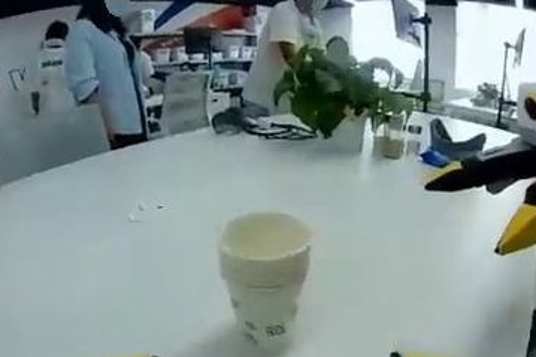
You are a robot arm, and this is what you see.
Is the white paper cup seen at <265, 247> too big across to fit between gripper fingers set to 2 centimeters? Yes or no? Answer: Yes.
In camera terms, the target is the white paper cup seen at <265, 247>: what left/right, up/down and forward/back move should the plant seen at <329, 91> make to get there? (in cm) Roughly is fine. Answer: 15 centimeters left, then 33 centimeters down, then 50 centimeters back.
